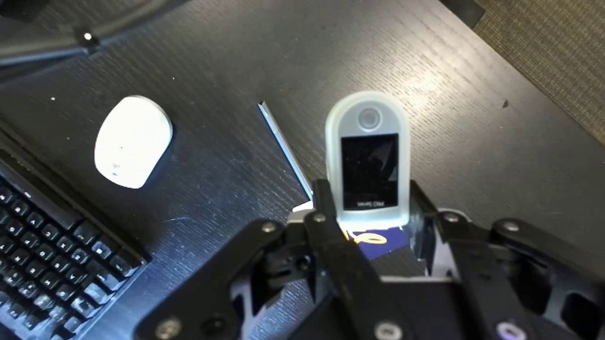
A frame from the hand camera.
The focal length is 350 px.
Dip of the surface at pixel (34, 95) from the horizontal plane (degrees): 0°
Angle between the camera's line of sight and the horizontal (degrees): 83°
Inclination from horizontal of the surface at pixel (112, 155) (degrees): 11°
